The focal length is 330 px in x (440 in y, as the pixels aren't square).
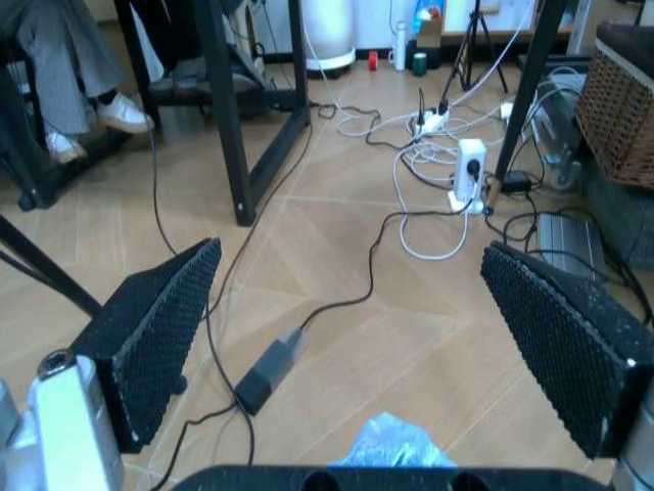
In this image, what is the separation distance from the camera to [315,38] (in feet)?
6.712

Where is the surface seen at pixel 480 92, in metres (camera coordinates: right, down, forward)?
(0.812, -0.613, 1.741)

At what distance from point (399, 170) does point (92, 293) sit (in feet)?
3.436

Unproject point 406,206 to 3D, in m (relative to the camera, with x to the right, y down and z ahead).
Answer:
(0.261, -0.102, 1.094)

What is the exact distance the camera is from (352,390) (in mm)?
668

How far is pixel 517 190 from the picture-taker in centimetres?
109.7

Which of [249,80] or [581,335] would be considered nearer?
[581,335]

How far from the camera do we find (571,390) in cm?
8.4

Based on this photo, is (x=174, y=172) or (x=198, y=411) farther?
(x=174, y=172)

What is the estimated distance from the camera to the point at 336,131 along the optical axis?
156.4cm

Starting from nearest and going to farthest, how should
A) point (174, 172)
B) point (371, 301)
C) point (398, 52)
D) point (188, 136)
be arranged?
point (371, 301) → point (174, 172) → point (188, 136) → point (398, 52)

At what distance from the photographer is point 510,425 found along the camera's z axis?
0.595 meters

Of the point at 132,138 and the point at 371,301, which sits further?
the point at 132,138

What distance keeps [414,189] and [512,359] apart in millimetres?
578

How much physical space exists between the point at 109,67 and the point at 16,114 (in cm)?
34.0

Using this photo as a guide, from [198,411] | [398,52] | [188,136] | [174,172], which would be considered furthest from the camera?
[398,52]

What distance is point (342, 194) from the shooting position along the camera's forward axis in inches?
46.23

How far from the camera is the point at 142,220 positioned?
3.842ft

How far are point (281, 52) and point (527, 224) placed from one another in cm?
213.0

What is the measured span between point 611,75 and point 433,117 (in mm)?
667

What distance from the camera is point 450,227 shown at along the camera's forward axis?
99.5 cm

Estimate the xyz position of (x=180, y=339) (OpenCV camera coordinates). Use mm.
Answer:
(-49, 23, 110)

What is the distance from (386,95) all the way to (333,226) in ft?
3.438
